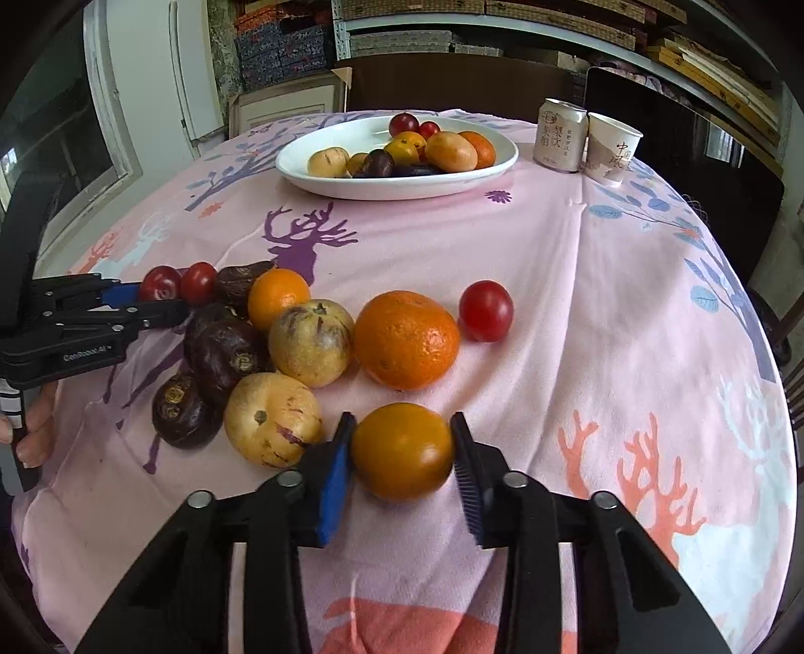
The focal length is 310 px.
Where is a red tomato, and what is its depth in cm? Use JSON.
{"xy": [487, 305], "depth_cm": 14.2}
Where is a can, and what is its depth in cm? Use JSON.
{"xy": [562, 130], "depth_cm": 26.3}
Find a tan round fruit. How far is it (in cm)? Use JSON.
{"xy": [272, 416], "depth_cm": 10.4}
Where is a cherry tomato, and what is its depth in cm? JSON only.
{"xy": [160, 284], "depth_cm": 16.3}
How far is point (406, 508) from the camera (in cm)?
10.8
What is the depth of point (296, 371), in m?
0.122
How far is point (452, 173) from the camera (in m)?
0.211
